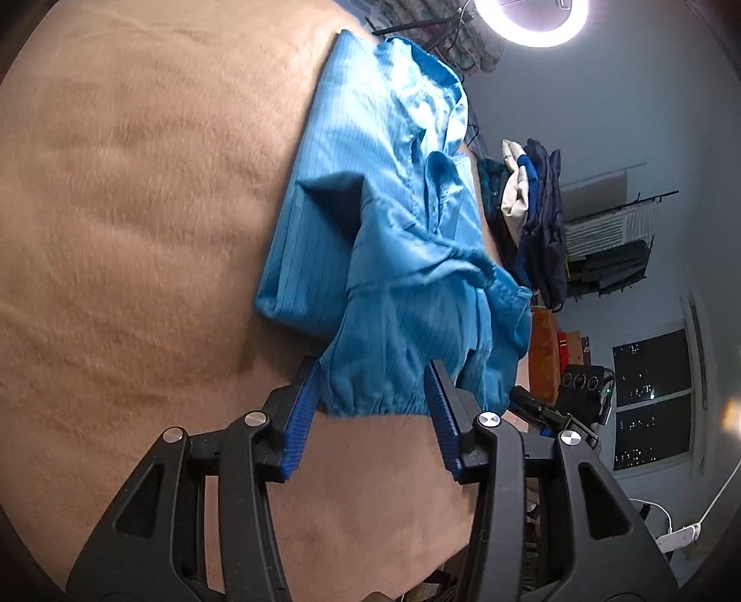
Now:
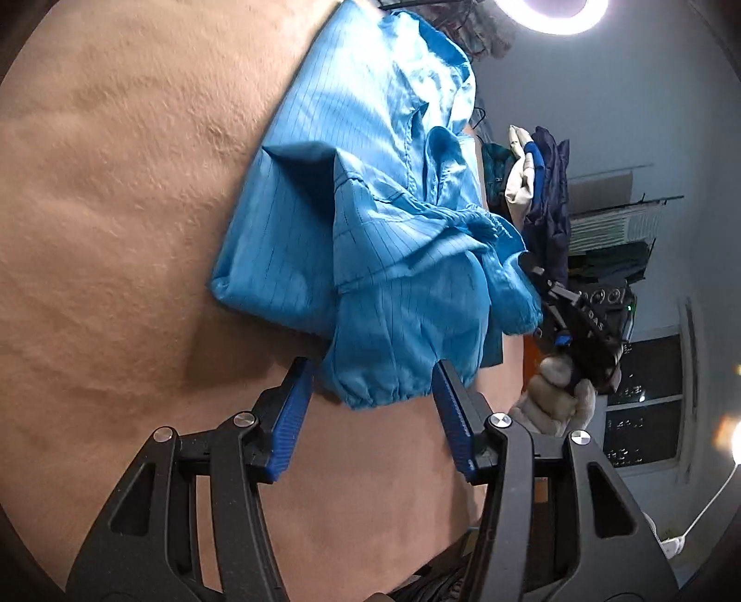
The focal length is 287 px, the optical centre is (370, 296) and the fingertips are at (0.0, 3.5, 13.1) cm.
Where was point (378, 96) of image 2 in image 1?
[381, 126]
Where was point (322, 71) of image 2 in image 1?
[332, 109]
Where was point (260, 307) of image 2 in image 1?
[301, 321]
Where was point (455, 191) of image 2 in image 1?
[455, 210]
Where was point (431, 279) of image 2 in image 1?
[434, 292]
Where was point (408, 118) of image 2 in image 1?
[408, 145]
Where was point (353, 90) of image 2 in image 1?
[359, 124]
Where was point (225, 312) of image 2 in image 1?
[271, 327]
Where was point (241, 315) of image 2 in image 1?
[287, 330]
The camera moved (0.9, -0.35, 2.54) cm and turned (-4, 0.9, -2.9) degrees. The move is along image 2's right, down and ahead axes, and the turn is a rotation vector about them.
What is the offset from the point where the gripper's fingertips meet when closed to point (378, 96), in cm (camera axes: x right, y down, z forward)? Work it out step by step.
Match in image 1: (381, 126)
Lens distortion: too large to triangulate
Depth by eye ≈ 22.0 cm
Right of the camera ≈ 0.8 cm
Down from the camera ≈ -18.7 cm
From the fingertips = (right, down, depth) − fingertips = (0.8, -18.7, 22.0) − (0.0, 3.5, 13.1) = (0.8, -22.2, 8.9) cm
Between the fingers? no
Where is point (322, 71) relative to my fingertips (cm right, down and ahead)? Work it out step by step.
Match in image 1: (332, 109)
Lens distortion: too large to triangulate
Depth by eye ≈ 15.9 cm
Right of the camera ≈ -3.5 cm
Down from the camera ≈ -16.4 cm
From the fingertips = (right, down, depth) − fingertips = (-3.5, -16.4, 15.9) − (0.0, 3.5, 13.1) = (-3.5, -19.9, 2.8) cm
Between the fingers? no
